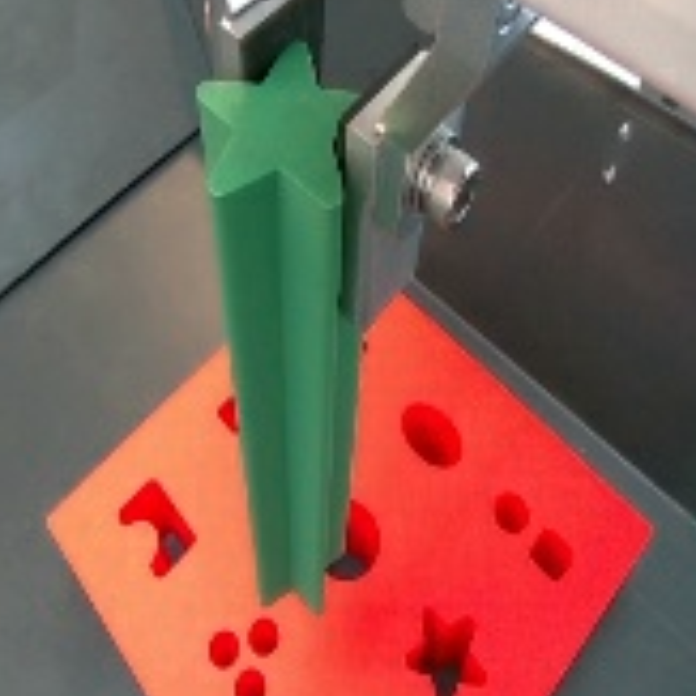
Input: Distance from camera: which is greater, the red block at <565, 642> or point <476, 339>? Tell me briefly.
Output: Point <476, 339> is more distant.
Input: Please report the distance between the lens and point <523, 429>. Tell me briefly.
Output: 15 in, roughly.
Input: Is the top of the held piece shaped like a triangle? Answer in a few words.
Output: No, it's a star.
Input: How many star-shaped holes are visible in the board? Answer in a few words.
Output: One star-shaped hole.
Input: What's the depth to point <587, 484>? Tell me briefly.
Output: That's 15 in.
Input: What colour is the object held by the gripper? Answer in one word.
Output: Green
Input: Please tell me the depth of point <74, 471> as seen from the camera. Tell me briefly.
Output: Maybe 17 in.
